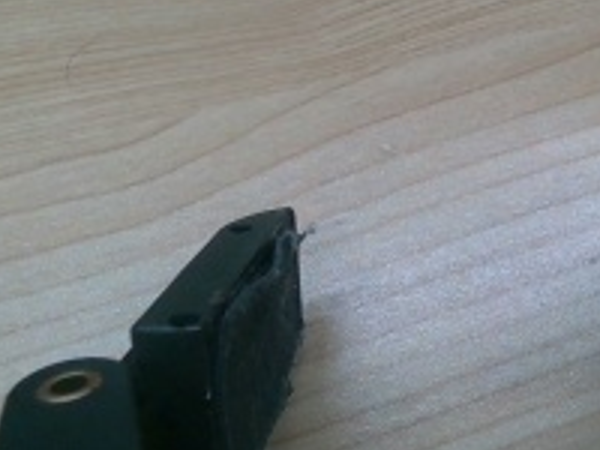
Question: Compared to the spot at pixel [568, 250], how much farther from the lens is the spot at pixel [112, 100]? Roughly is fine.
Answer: 0.03 m.

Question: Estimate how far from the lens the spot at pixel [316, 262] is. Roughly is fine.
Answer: 0.12 m.

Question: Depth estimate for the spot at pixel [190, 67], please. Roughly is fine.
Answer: 0.14 m.

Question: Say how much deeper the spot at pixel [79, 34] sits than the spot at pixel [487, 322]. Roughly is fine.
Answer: 0.05 m.

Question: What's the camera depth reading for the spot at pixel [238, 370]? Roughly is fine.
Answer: 0.07 m.

